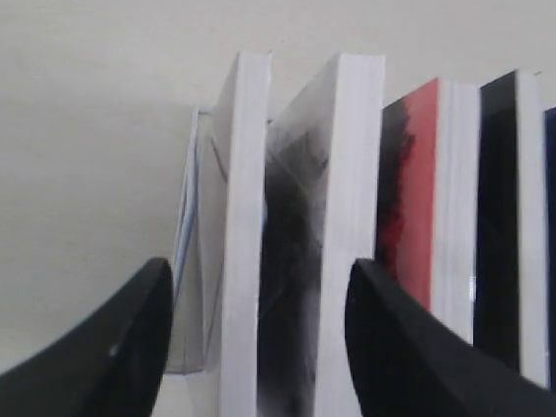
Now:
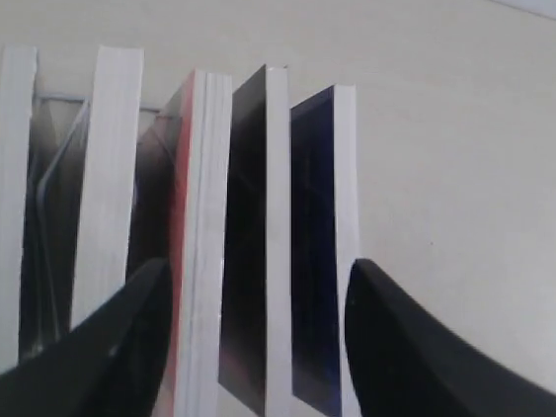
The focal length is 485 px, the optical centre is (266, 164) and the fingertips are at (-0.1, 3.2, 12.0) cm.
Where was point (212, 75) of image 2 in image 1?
[458, 84]
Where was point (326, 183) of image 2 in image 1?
out of view
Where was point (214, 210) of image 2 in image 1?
[462, 247]
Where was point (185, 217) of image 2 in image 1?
[431, 253]
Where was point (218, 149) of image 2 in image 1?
[467, 165]
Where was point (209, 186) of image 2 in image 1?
[459, 209]
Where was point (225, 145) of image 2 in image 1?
[473, 161]
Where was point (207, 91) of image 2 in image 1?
[454, 101]
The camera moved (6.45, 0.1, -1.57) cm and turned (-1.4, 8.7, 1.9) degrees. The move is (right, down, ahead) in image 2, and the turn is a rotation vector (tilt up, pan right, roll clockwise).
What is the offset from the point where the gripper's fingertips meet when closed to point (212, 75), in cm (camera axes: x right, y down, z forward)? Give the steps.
Match in image 1: (458, 84)
Lens distortion: small
Without the rotation = (458, 84) rotated by (1.4, -8.7, -1.9) degrees = (375, 71)
Parallax in x = 375 - 212 = 163 px
Pixels from centre = 375 - 266 = 109 px
Depth = (focal length * move right - pixels from centre * move ahead) / parallax = (485 * 6.45 - 109 * (-1.57)) / 163 = (3128.25 - (-171.13)) / 163 = 3299.38 / 163 = 20.2 cm
Right of the camera = (x - centre x) * depth / focal length = (212 - 266) * 20.2 / 485 = -2.2 cm
Down from the camera = (y - centre y) * depth / focal length = (75 - 164) * 20.2 / 485 = -3.7 cm
From the fingertips = (right, down, depth) - fingertips = (-2.2, -3.7, 20.2) - (-0.1, 3.2, 12.0) = (-2.1, -6.9, 8.2) cm
Would closing now pinch that exact spot? no
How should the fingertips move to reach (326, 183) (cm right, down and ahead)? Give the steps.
Match in image 1: out of view, so can't triangulate
Depth ~ 22.0 cm
Right of the camera = (x - centre x) * depth / focal length = (326 - 266) * 22.0 / 485 = 2.7 cm
Down from the camera = (y - centre y) * depth / focal length = (183 - 164) * 22.0 / 485 = 0.9 cm
From the fingertips = (right, down, depth) - fingertips = (2.7, 0.9, 22.0) - (-0.1, 3.2, 12.0) = (2.8, -2.3, 10.0) cm
Would closing now pinch that exact spot? no
